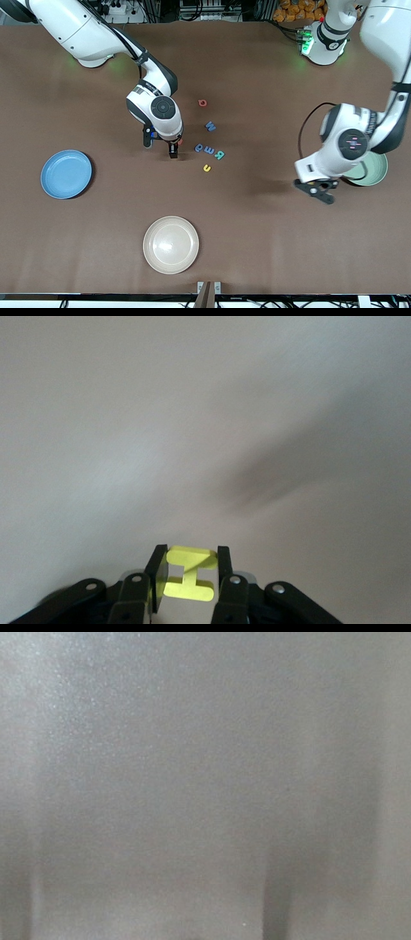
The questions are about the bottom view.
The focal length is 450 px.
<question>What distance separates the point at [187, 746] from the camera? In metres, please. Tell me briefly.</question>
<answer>It's roughly 0.155m from the lens.</answer>
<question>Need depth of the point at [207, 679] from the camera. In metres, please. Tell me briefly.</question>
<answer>Around 0.155m.</answer>
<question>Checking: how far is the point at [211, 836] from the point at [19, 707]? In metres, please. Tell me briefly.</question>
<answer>About 0.078m, straight-line.</answer>
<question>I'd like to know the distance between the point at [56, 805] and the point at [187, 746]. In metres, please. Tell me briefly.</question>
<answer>~0.048m</answer>
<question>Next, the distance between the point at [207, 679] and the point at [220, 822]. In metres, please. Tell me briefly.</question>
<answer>0.049m</answer>
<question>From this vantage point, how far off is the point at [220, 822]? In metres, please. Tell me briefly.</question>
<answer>The camera is 0.158m from the point at [220, 822].</answer>
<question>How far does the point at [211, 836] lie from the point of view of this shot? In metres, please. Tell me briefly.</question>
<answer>Approximately 0.157m.</answer>
